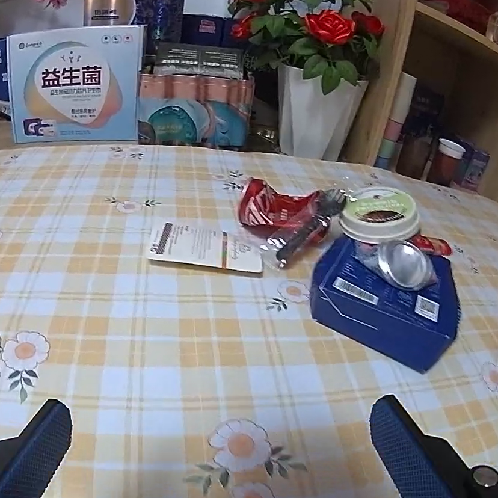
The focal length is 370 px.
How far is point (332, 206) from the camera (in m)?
0.363
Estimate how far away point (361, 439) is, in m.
0.236
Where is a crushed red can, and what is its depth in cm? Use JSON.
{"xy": [266, 209], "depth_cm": 38.6}
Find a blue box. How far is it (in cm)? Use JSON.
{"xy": [412, 329], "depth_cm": 27.4}
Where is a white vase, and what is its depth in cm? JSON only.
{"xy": [316, 122], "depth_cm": 62.5}
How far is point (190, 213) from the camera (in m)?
0.433
